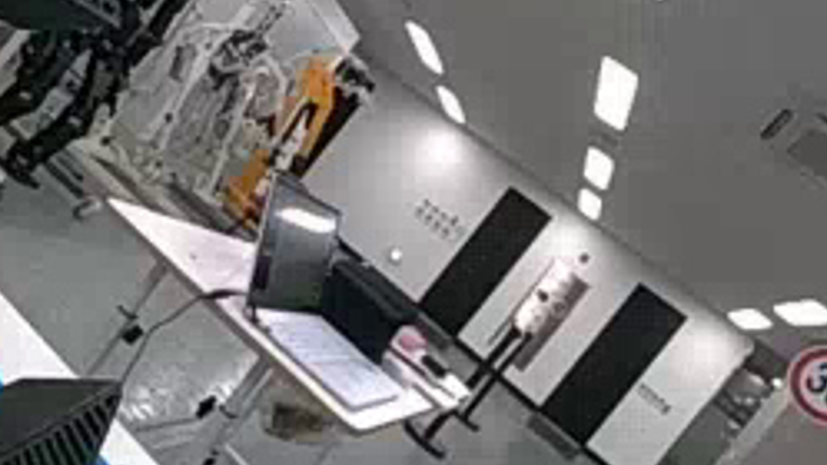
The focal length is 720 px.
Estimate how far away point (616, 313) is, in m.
8.498
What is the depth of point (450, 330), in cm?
839.3
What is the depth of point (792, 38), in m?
3.267
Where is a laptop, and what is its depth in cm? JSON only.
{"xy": [297, 247], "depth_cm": 134.6}
